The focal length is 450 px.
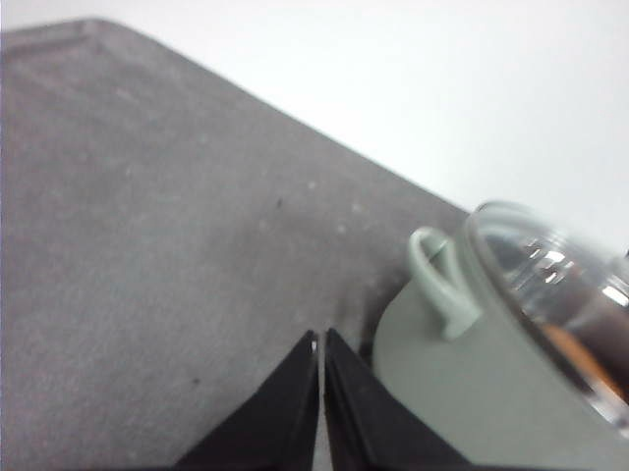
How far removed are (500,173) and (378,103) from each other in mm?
240

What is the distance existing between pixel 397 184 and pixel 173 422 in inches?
21.94

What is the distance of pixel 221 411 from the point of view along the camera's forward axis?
269 millimetres

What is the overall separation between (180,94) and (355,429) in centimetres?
59.9

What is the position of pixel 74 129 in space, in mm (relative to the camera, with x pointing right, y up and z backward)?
(-235, 99, -417)

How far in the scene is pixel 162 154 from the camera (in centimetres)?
45.8

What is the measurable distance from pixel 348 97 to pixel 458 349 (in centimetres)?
54.7

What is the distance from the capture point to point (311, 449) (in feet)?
0.351

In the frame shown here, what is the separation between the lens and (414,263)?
0.262 metres

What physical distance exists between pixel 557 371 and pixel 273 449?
18.8 centimetres

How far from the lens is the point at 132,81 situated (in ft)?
1.819

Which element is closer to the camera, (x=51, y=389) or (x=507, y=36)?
(x=51, y=389)

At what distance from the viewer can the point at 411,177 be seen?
2.551 feet

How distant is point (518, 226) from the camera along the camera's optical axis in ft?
1.210

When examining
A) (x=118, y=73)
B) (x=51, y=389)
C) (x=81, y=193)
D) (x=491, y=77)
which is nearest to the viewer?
(x=51, y=389)

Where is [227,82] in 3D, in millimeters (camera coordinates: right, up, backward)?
(-160, 244, -719)

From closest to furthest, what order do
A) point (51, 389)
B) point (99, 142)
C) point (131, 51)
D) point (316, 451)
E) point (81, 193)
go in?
point (51, 389), point (316, 451), point (81, 193), point (99, 142), point (131, 51)

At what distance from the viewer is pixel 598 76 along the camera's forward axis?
2.194ft

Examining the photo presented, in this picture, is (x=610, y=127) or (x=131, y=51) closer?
(x=131, y=51)

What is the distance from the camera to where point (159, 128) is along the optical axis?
0.498m

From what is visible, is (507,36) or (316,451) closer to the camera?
(316,451)

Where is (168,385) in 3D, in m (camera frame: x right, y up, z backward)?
(-0.094, -0.089, -0.266)

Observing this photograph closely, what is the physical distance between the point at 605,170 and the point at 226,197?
63.4cm
